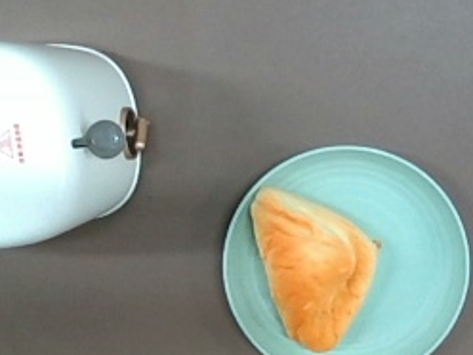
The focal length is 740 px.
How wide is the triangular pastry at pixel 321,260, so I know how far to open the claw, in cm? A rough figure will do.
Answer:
9
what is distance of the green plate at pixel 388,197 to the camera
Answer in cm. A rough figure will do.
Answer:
60
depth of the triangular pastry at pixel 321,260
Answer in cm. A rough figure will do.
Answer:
57
